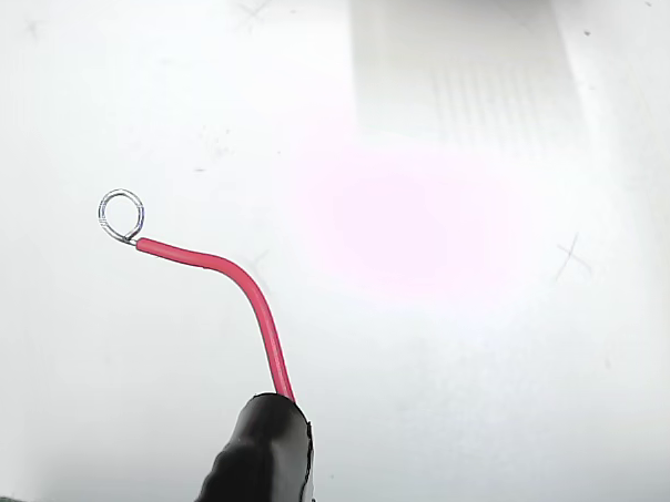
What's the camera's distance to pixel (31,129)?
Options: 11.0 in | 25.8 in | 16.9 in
11.0 in
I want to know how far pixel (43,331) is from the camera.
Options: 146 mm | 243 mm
243 mm
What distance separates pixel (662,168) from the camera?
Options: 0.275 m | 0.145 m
0.275 m
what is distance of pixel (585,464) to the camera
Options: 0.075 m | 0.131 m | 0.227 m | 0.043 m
0.227 m
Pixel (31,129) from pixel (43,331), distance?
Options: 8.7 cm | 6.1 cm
8.7 cm
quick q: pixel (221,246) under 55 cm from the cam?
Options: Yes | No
Yes
